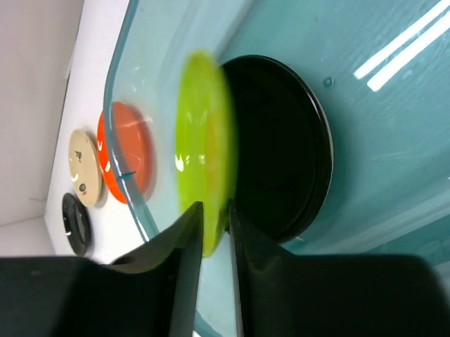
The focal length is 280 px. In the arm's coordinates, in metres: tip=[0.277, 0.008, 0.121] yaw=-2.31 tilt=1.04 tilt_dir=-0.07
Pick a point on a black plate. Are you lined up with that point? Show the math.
Black plate: at (285, 168)
Spot straight below the gripper: (279, 190)
Offset right in the picture ≈ 0.004 m
Offset up in the picture ≈ 0.015 m
Picture right, in the arm's axes = (cos(yaw), sin(yaw)) = (cos(-2.31), sin(-2.31)) = (-0.674, -0.739)
Picture up, in the arm's axes = (-sin(yaw), cos(yaw)) = (0.739, -0.674)
Move = offset right × picture right + offset up × picture up = 0.004 × (-0.674, -0.739) + 0.015 × (0.739, -0.674) = (0.008, -0.013) m
New position = tip + move = (0.277, 0.008) + (0.008, -0.013) = (0.285, -0.005) m
Distance to move = √(0.008² + (-0.013)²) = 0.015 m
Lined up (within 0.02 m)? 0.015 < 0.02, so yes
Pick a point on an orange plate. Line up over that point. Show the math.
Orange plate: at (135, 142)
Spot straight below the gripper: (279, 190)
Offset right in the picture ≈ -0.242 m
Offset up in the picture ≈ 0.030 m
Picture right, in the arm's axes = (cos(yaw), sin(yaw)) = (cos(-2.31), sin(-2.31)) = (-0.674, -0.739)
Picture up, in the arm's axes = (-sin(yaw), cos(yaw)) = (0.739, -0.674)
Move = offset right × picture right + offset up × picture up = -0.242 × (-0.674, -0.739) + 0.030 × (0.739, -0.674) = (0.185, 0.159) m
New position = tip + move = (0.277, 0.008) + (0.185, 0.159) = (0.462, 0.167) m
Distance to move = √(0.185² + 0.159²) = 0.244 m
Lined up already (within 0.02 m)? 0.244 ≥ 0.02, so no
